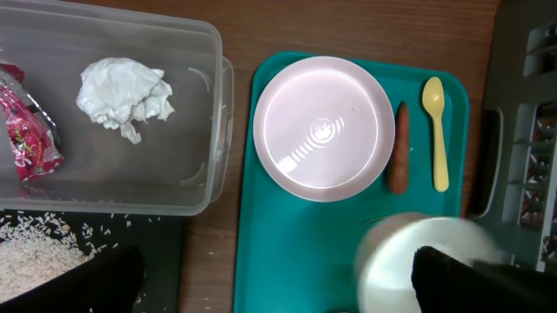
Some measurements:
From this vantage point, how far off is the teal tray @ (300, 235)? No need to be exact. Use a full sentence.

The depth of the teal tray @ (300, 235) is 38cm.

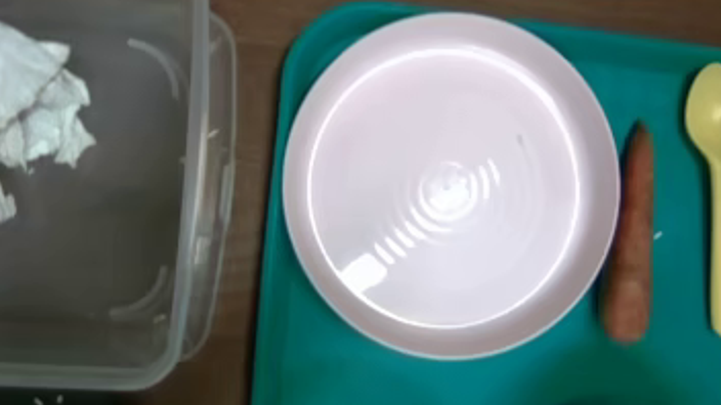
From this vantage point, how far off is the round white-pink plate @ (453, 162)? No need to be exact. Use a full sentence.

The depth of the round white-pink plate @ (453, 162) is 37cm.

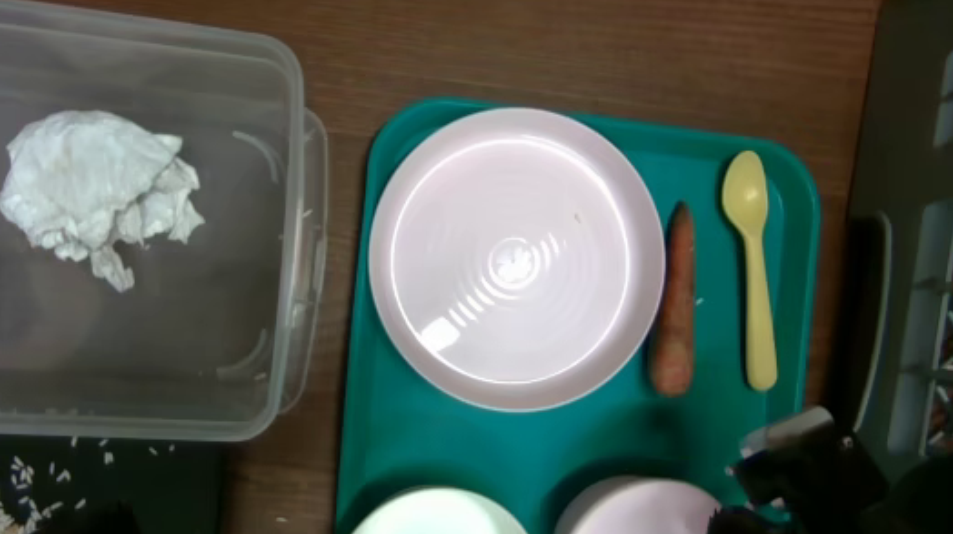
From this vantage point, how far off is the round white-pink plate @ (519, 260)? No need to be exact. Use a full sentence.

The depth of the round white-pink plate @ (519, 260) is 38cm.

